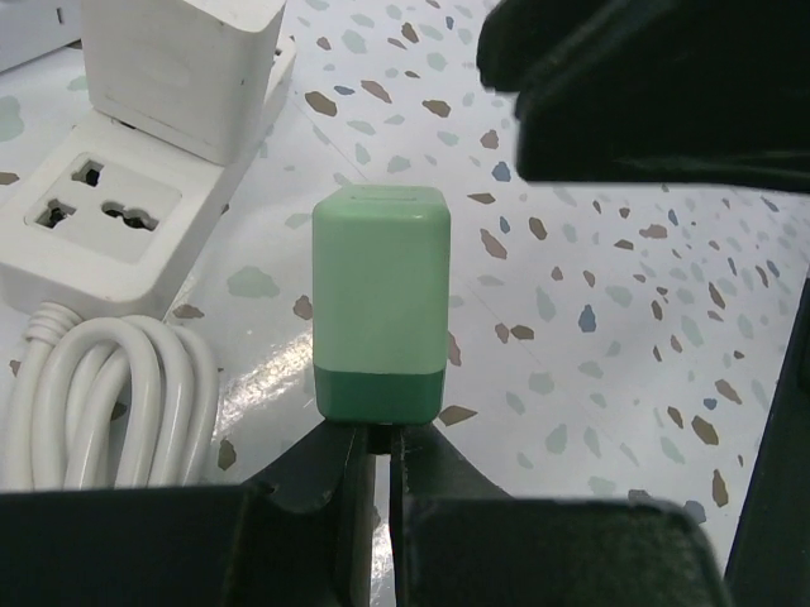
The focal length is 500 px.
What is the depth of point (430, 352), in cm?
9.4
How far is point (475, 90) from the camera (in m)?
0.330
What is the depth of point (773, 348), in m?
0.335
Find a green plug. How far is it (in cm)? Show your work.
Location: (381, 239)
Endpoints: (314, 305), (447, 305)
Apparent size = 447 - 314 = 133 px
Actual size ≈ 2.5 cm
Depth = focal length × actual size / apparent size = 500 × 2.5 / 133 = 9.4 cm
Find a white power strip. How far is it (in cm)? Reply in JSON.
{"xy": [105, 230], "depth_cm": 15.4}
